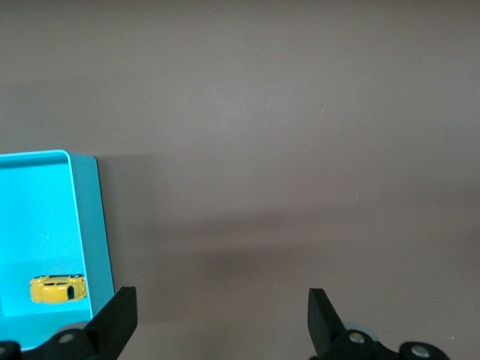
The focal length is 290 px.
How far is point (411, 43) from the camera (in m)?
0.534
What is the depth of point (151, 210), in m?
0.558
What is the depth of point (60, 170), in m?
0.547
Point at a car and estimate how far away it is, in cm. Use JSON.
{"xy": [58, 287], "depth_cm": 52.9}
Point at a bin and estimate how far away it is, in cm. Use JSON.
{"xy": [97, 224], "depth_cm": 52.7}
